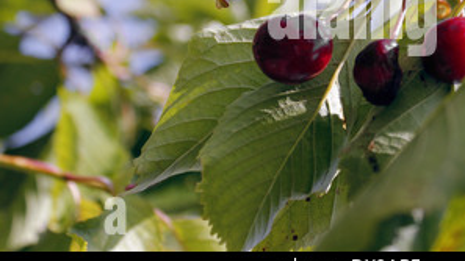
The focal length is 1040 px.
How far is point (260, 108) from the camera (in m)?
0.328
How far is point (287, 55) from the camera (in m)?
0.318
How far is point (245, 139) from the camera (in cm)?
32.1
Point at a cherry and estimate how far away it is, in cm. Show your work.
Position in the image: (291, 49)
Endpoints: (252, 49), (332, 47)
Apparent size = sqrt((332 - 252)^2 + (49 - 47)^2) = 80 px
True size: about 2.5 cm
Distance = focal length * true size / apparent size = 1040 * 2.5 / 80 = 32.5 cm
